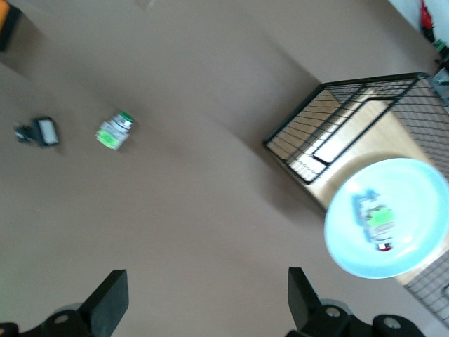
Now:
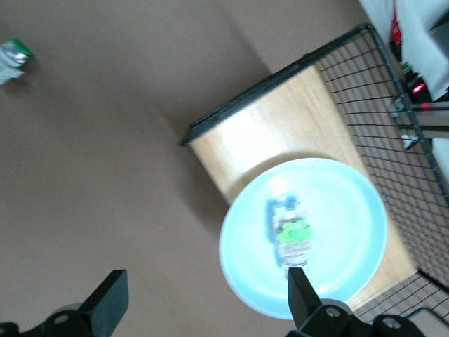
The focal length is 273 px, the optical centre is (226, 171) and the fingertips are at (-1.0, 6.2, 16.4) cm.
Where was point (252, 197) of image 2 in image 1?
[342, 196]
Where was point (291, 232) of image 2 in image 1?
[378, 217]
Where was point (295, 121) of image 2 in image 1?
[364, 134]
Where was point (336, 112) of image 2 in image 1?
[394, 119]
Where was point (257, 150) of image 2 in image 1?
[339, 161]
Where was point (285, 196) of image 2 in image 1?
[365, 190]
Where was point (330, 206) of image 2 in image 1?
[401, 190]
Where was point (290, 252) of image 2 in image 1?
[379, 231]
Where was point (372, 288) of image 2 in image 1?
[446, 243]
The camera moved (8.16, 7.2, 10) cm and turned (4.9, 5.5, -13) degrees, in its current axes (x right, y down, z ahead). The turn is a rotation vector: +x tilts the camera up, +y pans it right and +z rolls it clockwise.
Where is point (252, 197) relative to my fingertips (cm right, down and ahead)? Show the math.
Same point in image 1: (342, 196)
Lens distortion: small
With the camera's turn undone = (342, 196) rotated by (-4.9, -5.5, 13) degrees = (303, 241)
Parallax in x = 303 − 252 = 51 px
Pixels from centre = 303 − 226 = 77 px
Depth = (focal length × move right − pixels from centre × move ahead) / parallax = (273 × 8.16 − 77 × 10) / 51 = (2227.68 − 770) / 51 = 1457.68 / 51 = 28.6 cm
Right of the camera = (x − centre x) × depth / focal length = (252 − 226) × 28.6 / 273 = 2.7 cm
Down from the camera = (y − centre y) × depth / focal length = (197 − 171) × 28.6 / 273 = 2.7 cm
From the fingertips = (right, down, depth) − fingertips = (2.7, 2.7, 28.6) − (-1.0, 6.2, 16.4) = (3.7, -3.5, 12.2) cm
Between the fingers? no
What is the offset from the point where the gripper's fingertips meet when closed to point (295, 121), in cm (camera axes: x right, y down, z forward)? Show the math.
Same point in image 1: (364, 134)
Lens distortion: small
With the camera's turn undone = (364, 134) rotated by (-4.9, -5.5, 13) degrees = (334, 186)
Parallax in y = 186 − 121 = 65 px
Pixels from centre = 186 − 171 = 15 px
Depth = (focal length × move down − pixels from centre × move ahead) / parallax = (273 × 7.2 − 15 × 10) / 65 = (1965.6 − 150) / 65 = 1815.6 / 65 = 27.9 cm
Right of the camera = (x − centre x) × depth / focal length = (295 − 226) × 27.9 / 273 = 7.1 cm
Down from the camera = (y − centre y) × depth / focal length = (121 − 171) × 27.9 / 273 = -5.1 cm
From the fingertips = (right, down, depth) − fingertips = (7.1, -5.1, 27.9) − (-1.0, 6.2, 16.4) = (8.1, -11.3, 11.5) cm
Between the fingers? no
